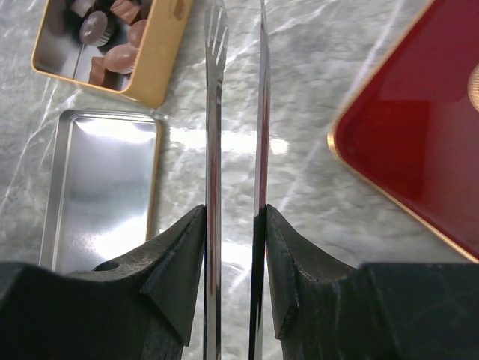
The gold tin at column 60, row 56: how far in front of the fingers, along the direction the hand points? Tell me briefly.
Around 0.198 metres to go.
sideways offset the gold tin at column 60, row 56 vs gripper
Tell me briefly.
Close to 0.181 metres to the left.
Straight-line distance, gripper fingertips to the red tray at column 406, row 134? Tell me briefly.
Roughly 0.161 metres.
